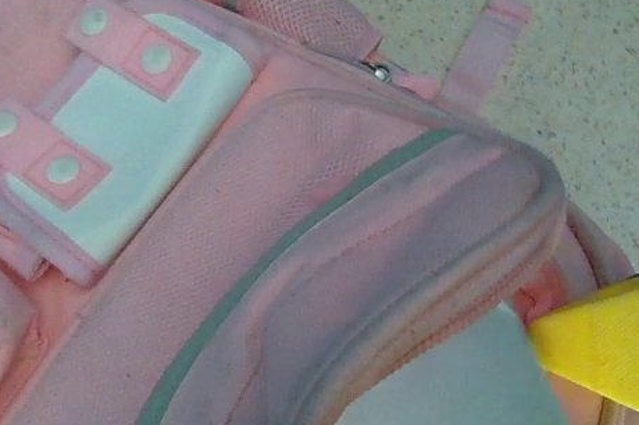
Taking the backpack @ <156, 214> as the starting point, is the short strap @ <482, 57> up or down in the frame?
=> up
Horizontal direction for moving the short strap @ <482, 57> to the backpack @ <156, 214>? (left/right)
=> left
So to get the pink buckle @ <111, 34> to the short strap @ <482, 57>, are we moving it closer to the camera or farther from the camera?
=> farther
is the pink buckle @ <111, 34> left or right of the short strap @ <482, 57> in this picture?
=> left
For the backpack @ <156, 214> to reach the short strap @ <482, 57>, which depth direction relative to the camera is needed: farther or closer?
=> farther
Does the pink buckle @ <111, 34> have a width above 0.043 m?
=> no
If the robot picked up the pink buckle @ <111, 34> and carried it over to the backpack @ <156, 214>, would it move up or down in the image?
=> down
